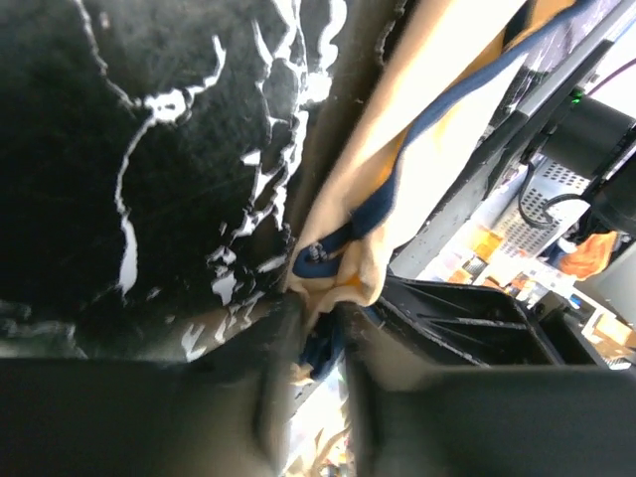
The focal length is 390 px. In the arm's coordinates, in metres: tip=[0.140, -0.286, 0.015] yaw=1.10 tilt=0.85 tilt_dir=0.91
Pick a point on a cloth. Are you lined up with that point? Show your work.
Cloth: at (440, 89)
Going straight down, the gripper lands at: (302, 282)
Offset right in the picture ≈ 0.047 m
Offset up in the picture ≈ 0.068 m
Picture right, in the arm's axes = (cos(yaw), sin(yaw)) = (cos(1.10), sin(1.10)) = (0.454, 0.891)
Picture up, in the arm's axes = (-sin(yaw), cos(yaw)) = (-0.891, 0.454)
Move = offset right * picture right + offset up * picture up = 0.047 * (0.454, 0.891) + 0.068 * (-0.891, 0.454) = (-0.039, 0.073) m
New position = tip + move = (0.140, -0.286) + (-0.039, 0.073) = (0.101, -0.213) m
Distance to move = sqrt((-0.039)^2 + 0.073^2) = 0.083 m
Lined up (within 0.02 m)? 0.083 >= 0.02, so no
